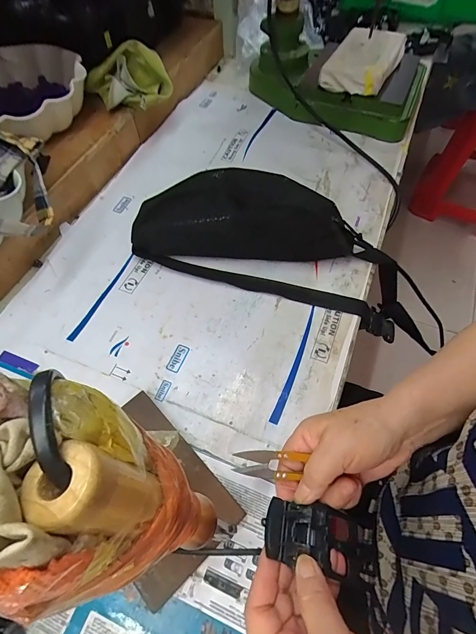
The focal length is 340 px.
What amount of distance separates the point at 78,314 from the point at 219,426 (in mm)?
224

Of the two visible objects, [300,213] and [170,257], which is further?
[170,257]

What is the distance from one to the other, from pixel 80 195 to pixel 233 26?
54.5cm

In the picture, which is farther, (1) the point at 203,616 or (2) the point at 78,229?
(2) the point at 78,229

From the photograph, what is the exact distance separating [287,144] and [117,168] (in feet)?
0.96

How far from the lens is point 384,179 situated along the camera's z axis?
1.756 feet

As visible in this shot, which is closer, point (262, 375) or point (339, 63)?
point (262, 375)

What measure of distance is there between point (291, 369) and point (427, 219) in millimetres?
1499

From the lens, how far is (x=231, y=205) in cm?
39.9

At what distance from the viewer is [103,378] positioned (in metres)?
0.38

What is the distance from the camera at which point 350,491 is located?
26.4 centimetres

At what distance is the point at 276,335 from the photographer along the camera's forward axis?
1.309ft

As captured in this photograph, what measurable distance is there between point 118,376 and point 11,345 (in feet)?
0.46

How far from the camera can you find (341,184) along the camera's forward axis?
0.52 metres

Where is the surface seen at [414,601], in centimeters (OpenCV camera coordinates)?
(14.2, 22.8, 27.2)

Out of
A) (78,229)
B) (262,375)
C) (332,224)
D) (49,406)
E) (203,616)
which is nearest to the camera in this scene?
(49,406)

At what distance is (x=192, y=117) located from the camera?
0.64 meters

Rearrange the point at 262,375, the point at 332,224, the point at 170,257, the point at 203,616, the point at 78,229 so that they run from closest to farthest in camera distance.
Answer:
the point at 203,616 → the point at 262,375 → the point at 332,224 → the point at 170,257 → the point at 78,229

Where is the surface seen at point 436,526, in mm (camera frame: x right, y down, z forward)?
(151, 159, 258)

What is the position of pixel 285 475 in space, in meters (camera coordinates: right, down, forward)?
(0.040, 0.132, 0.283)

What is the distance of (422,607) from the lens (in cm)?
26.1

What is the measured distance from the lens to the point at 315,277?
44.0 centimetres

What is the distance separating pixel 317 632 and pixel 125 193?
55.6 cm
